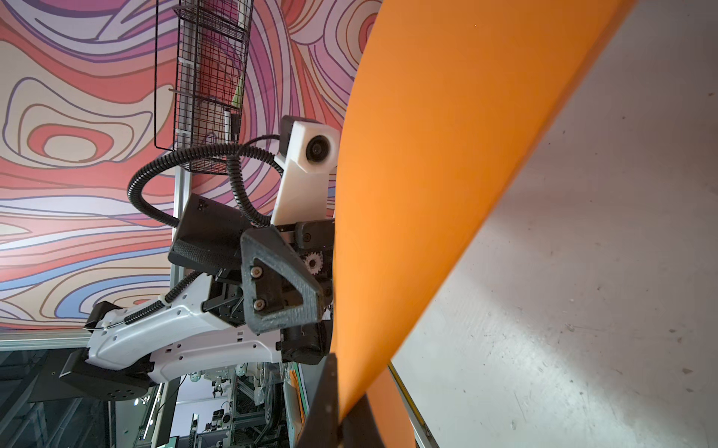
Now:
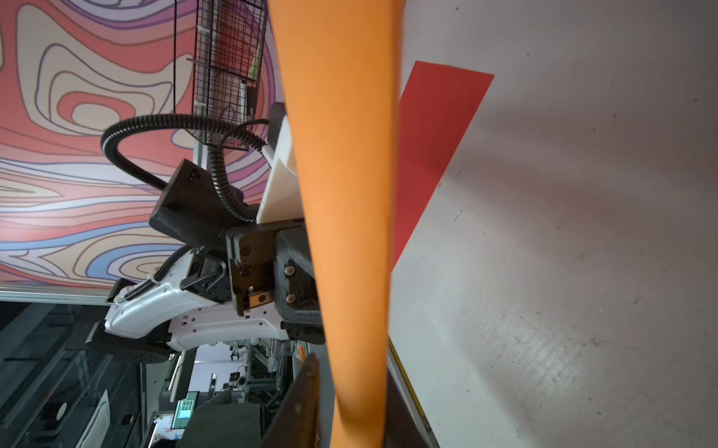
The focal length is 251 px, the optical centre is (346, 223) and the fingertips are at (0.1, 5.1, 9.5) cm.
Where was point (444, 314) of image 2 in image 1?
[434, 320]
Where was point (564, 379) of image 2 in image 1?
[548, 366]
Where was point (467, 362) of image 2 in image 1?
[461, 363]
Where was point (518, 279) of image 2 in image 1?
[500, 279]
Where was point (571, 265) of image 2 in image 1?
[543, 262]
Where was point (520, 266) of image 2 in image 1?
[500, 267]
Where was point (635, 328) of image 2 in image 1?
[601, 312]
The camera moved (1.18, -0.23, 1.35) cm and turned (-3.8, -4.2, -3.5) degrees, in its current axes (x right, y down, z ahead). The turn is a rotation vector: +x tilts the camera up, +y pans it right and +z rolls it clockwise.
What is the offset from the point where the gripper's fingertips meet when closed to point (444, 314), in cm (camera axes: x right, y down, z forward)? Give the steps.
Same point in image 1: (434, 320)
Lens distortion: small
Corrected for the turn = (434, 320) rotated by (3.8, 4.2, 3.5) degrees = (447, 309)
Parallax in y = 309 - 314 = -5 px, too small to triangulate
Depth ≈ 30.9 cm
Right of the camera ≈ 12.1 cm
Down from the camera ≈ 10.5 cm
Offset = (right, down, depth) - fingertips = (12.1, 10.5, 30.9) - (0.1, 5.1, 9.5) = (12.0, 5.4, 21.4) cm
Would the fingertips close on that exact spot? no
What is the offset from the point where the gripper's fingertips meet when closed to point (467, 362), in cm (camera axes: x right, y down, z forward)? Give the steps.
Same point in image 1: (461, 363)
Lens distortion: small
Corrected for the turn = (461, 363) rotated by (3.8, 4.2, 3.5) degrees = (471, 354)
Parallax in y = 354 - 362 = -8 px, too small to triangulate
Depth ≈ 26.9 cm
Right of the camera ≈ 13.0 cm
Down from the camera ≈ 13.9 cm
Offset = (right, down, depth) - fingertips = (13.0, 13.9, 26.9) - (0.1, 5.1, 9.5) = (12.9, 8.8, 17.4) cm
Would the fingertips close on that exact spot? no
